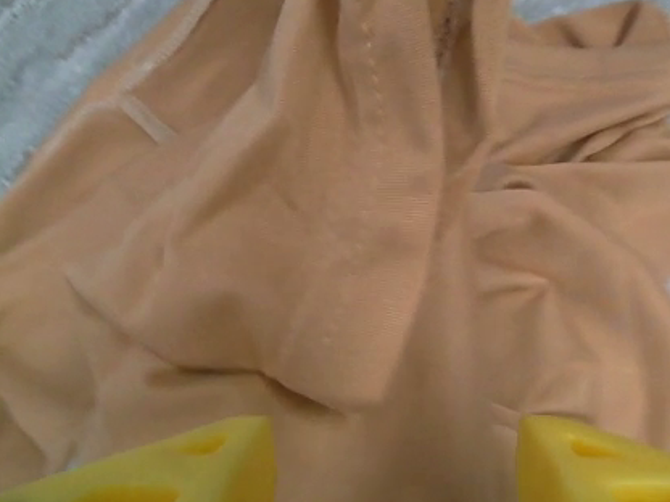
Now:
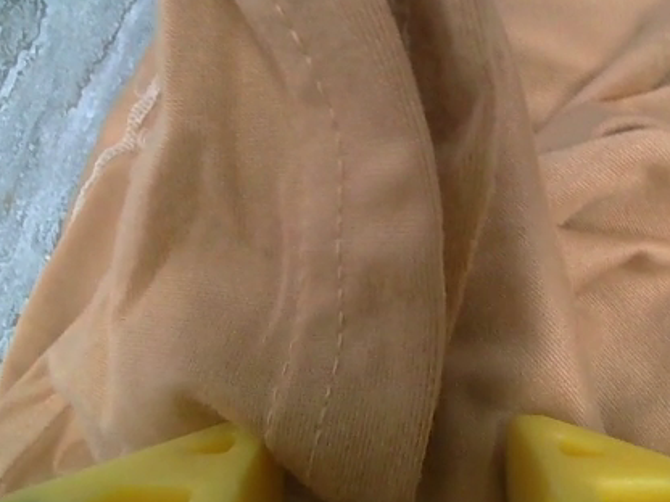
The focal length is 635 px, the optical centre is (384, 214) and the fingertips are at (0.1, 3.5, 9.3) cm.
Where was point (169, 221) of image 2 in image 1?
[244, 178]
